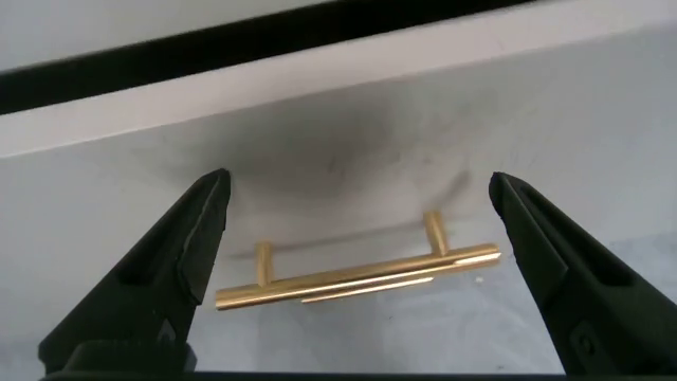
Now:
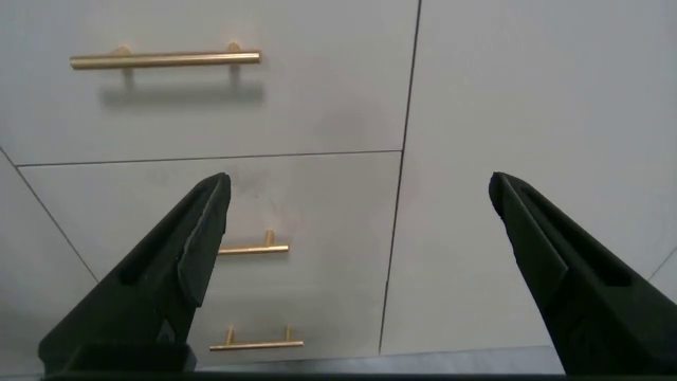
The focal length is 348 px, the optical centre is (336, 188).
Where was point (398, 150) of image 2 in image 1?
out of view
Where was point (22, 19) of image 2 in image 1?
out of view
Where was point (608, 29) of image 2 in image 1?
out of view
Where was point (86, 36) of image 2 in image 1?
out of view
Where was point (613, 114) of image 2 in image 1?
out of view
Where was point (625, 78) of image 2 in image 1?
out of view
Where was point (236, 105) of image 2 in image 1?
out of view
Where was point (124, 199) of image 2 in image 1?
[145, 229]
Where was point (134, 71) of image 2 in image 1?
out of view
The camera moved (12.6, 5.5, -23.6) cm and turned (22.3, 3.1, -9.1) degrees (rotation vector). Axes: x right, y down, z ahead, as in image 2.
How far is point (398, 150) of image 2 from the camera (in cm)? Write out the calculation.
Same point in image 1: out of view, so can't triangulate
Depth by eye ≈ 37.9 cm
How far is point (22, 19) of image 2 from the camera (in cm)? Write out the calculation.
Same point in image 1: out of view, so can't triangulate
Depth by eye ≈ 26.1 cm
